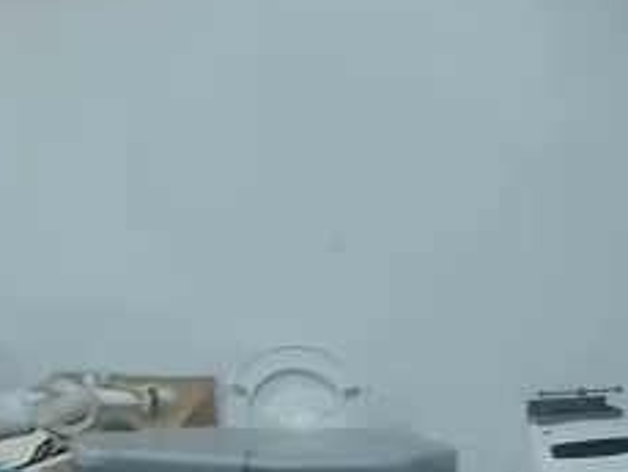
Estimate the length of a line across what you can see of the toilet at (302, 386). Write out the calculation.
Actual size ≈ 31.4 cm
Edge pixels: (228, 386), (360, 386)
Size in the image = 360 - 228 = 132 px
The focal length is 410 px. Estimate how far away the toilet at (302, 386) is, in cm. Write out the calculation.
Distance from the camera = focal length × actual size / size in the image = 410 × 31.4 / 132 = 97.5 cm
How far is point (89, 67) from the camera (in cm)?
114.8
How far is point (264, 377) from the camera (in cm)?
97.2
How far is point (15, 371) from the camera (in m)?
1.31
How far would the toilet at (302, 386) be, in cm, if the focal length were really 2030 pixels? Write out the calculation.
Distance from the camera = focal length × actual size / size in the image = 2030 × 31.4 / 132 = 482.9 cm
